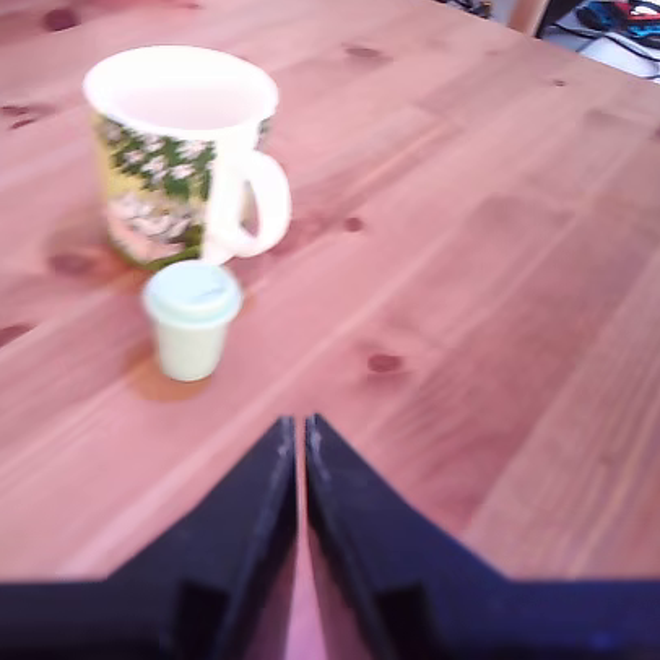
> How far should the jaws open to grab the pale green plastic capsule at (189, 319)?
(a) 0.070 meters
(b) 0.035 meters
b
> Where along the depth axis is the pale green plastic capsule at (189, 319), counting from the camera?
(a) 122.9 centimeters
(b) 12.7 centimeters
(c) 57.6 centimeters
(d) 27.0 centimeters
d
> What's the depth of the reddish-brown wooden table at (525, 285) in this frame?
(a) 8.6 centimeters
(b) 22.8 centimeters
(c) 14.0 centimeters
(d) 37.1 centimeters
d
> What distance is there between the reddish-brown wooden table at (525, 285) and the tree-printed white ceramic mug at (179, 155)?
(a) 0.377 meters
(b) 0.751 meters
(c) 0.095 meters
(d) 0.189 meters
d
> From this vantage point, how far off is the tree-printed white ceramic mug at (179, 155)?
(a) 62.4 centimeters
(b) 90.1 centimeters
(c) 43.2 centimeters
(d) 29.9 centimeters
d
